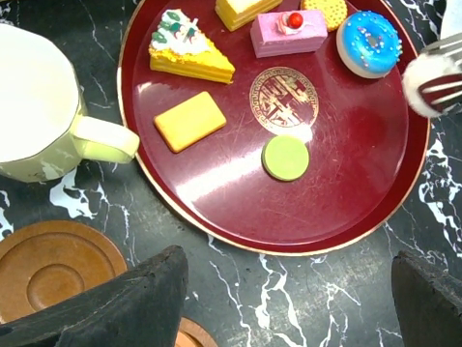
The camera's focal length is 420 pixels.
Query: Does the width of the blue doughnut at 371,40 exceed 41 millimetres? Reply YES or NO.
Result: YES
Query: Distance of the cake slice at 186,55 relative to the blue doughnut at 371,40? No need to be exact.
Result: That's roughly 186 millimetres.
Query: Is it the blue doughnut at 371,40 or the cake slice at 186,55 that's farther from the camera?
Result: The blue doughnut lies farther out.
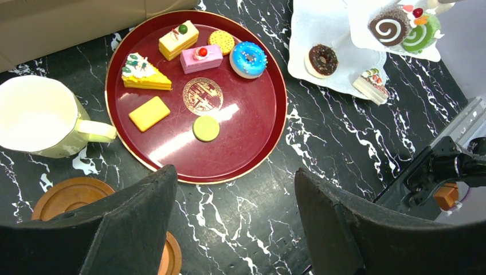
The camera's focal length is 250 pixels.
Query: Distance of the small cream-coloured cake at 179,38 relative to the red tray at 215,161? No need to be exact.
Result: That's roughly 209 millimetres.
Query: Is it the small cream-coloured cake at 179,38 or the yellow mug at 47,129 that's farther from the camera?
Result: The small cream-coloured cake lies farther out.
